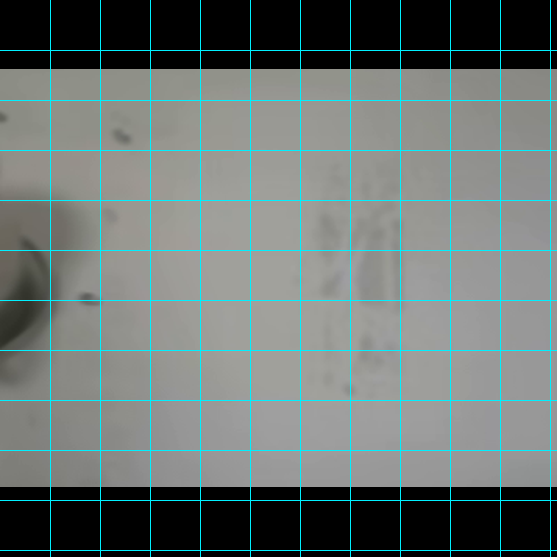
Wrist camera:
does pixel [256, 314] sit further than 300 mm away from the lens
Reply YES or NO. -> YES
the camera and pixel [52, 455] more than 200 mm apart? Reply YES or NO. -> YES
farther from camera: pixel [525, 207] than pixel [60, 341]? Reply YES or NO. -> YES
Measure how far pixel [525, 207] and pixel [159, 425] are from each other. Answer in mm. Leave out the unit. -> 249
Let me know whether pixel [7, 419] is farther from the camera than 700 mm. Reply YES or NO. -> NO
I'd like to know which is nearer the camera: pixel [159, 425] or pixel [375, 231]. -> pixel [159, 425]
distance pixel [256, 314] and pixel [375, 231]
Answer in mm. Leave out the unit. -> 90
